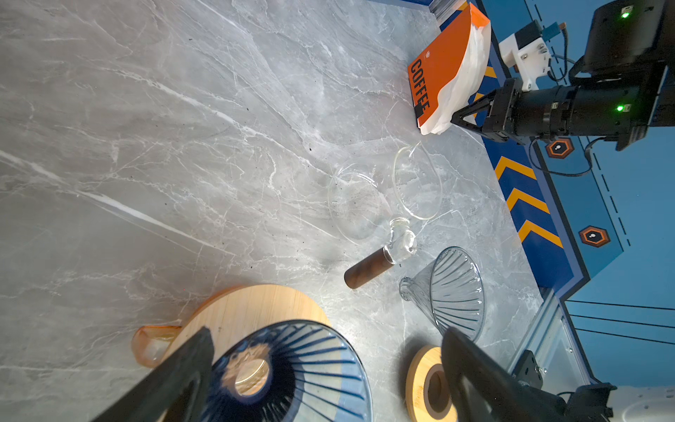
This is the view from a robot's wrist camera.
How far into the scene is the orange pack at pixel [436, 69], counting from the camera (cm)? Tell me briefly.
About 40.8 centimetres from the camera.
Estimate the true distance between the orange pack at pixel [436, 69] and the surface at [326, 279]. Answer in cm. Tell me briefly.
approx 37.7 centimetres
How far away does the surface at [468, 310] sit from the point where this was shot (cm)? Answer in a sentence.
I'd say 31.3 centimetres.
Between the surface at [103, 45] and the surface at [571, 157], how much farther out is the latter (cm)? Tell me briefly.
Close to 28.4 centimetres.
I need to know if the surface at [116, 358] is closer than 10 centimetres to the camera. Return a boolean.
False
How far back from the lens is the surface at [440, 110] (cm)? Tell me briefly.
Approximately 41.1 centimetres.
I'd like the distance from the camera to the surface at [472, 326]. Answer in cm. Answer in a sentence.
It's roughly 30.1 centimetres from the lens.
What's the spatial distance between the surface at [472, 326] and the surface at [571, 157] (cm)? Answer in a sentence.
It comes to 46.8 centimetres.
